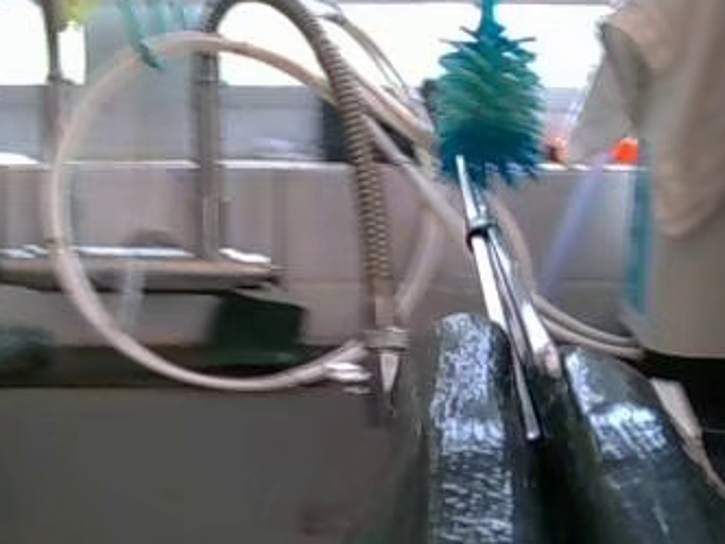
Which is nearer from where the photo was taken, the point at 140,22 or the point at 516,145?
the point at 516,145

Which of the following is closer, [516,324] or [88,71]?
[516,324]

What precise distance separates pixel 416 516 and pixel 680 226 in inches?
17.33

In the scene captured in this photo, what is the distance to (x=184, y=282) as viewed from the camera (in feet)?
1.838

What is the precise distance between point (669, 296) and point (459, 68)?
0.172 meters

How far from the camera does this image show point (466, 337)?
8.8 cm

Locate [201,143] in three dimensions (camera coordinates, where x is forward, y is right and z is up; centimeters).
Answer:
(55.8, -9.9, 7.9)

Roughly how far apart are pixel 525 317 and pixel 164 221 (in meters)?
0.533

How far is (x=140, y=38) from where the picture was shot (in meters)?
0.576

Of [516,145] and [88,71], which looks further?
[88,71]

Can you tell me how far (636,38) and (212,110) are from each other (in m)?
0.253

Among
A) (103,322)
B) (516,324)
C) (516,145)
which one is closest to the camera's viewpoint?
(516,324)

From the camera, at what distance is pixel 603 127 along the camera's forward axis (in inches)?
22.65

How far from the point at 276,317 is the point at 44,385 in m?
0.153

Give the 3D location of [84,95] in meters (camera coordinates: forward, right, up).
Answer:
(0.553, -0.169, 0.107)

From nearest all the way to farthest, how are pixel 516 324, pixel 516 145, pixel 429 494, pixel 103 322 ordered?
pixel 429 494
pixel 516 324
pixel 516 145
pixel 103 322

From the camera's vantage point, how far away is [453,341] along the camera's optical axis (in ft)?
0.288

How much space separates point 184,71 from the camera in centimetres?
56.9

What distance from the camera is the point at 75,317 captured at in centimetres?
59.7

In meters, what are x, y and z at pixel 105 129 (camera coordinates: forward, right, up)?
(0.581, -0.164, 0.091)

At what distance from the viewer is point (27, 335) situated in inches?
23.03

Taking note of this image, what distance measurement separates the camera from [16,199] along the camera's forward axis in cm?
60.5

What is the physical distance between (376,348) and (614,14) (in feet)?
0.734
